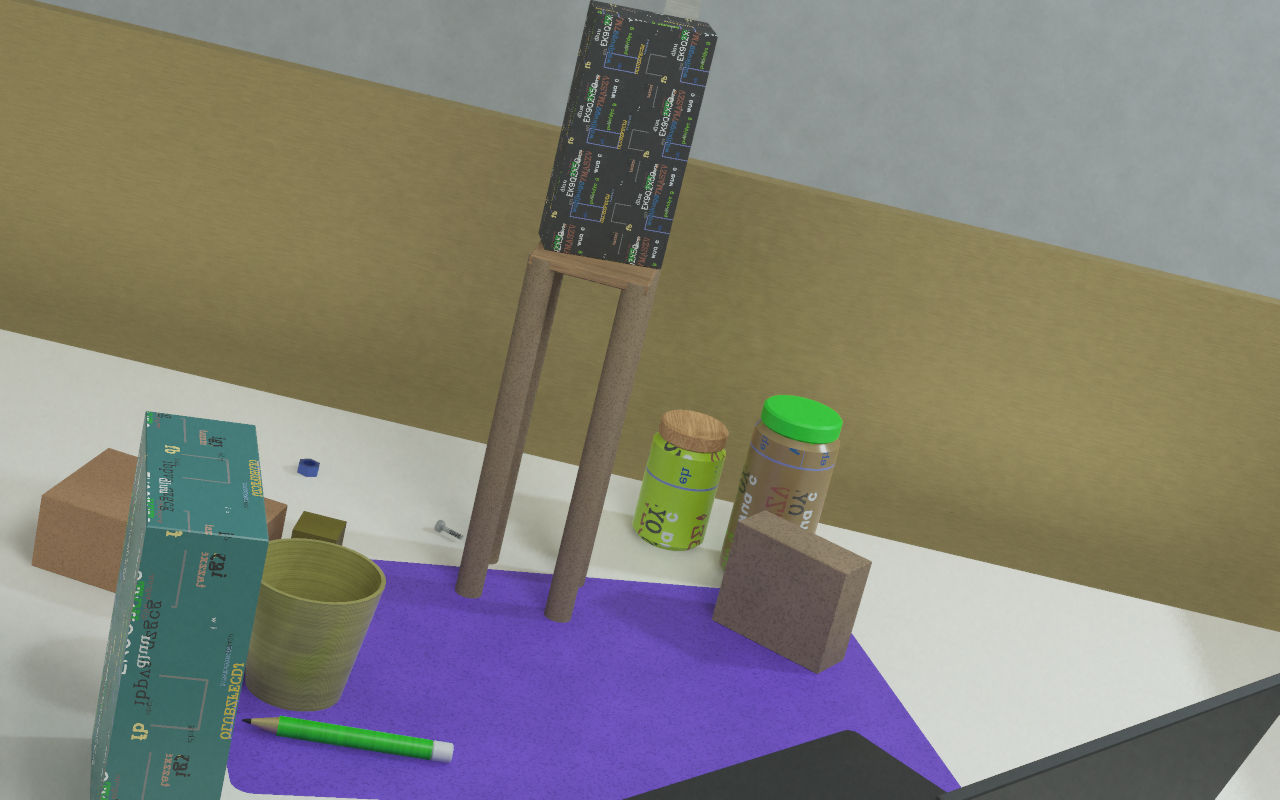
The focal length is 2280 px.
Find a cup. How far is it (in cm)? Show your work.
Location: (307, 632)
Edge pixels: (299, 710), (330, 543)
Size in the image = sqrt((330 - 299)^2 + (710 - 543)^2) = 170 px
Physical size: about 11.4 cm
Distance = focal length * physical size / size in the image = 2280 * 11.4 / 170 = 152.9 cm
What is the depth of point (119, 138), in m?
1.98
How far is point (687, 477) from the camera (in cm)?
181.6
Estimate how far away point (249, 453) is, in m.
1.29
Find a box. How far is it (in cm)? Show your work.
Location: (791, 591)
Edge pixels: (727, 561), (854, 622)
Size in the image = sqrt((854 - 727)^2 + (622 - 561)^2) = 141 px
Physical size: about 10.6 cm
Distance = focal length * physical size / size in the image = 2280 * 10.6 / 141 = 171.4 cm
